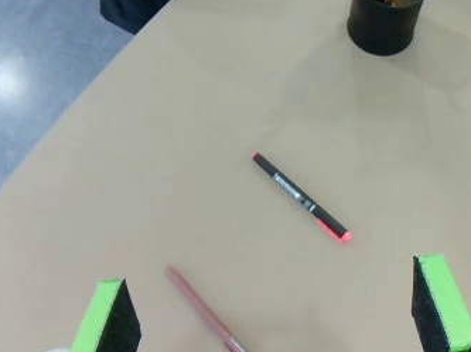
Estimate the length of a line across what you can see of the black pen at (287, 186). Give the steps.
Real size: about 13.5 cm
Opposite edges: (253, 156), (349, 241)
Size in the image = sqrt((349 - 253)^2 + (241 - 156)^2) = 128 px
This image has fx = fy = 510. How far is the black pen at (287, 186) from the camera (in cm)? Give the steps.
Depth = focal length * real size / size in the image = 510 * 13.5 / 128 = 53.8 cm
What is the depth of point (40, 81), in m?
1.71
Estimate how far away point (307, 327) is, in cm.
48.7
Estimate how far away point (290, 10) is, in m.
0.63
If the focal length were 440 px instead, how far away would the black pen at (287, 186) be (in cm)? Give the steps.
Depth = focal length * real size / size in the image = 440 * 13.5 / 128 = 46.4 cm
